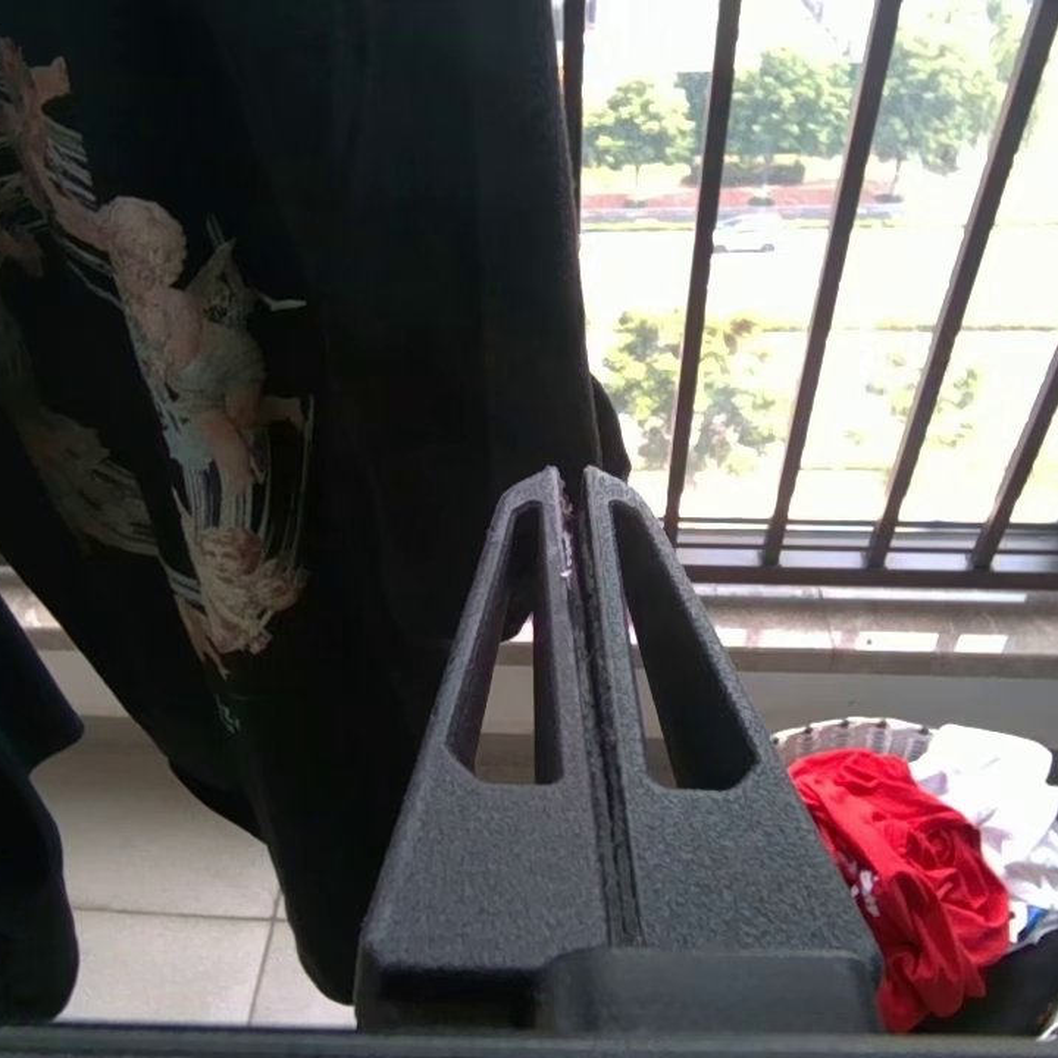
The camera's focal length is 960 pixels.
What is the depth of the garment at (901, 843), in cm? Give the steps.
Actual size ≈ 24.1 cm
Endpoints: (866, 749), (962, 1004)
Size in pixels = √((962 - 866)² + (1004 - 749)²) = 272 px
Depth = focal length × actual size / size in pixels = 960 × 24.1 / 272 = 85.1 cm
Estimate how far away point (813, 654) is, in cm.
113.0
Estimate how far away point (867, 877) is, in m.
0.75
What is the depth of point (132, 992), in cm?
114.3
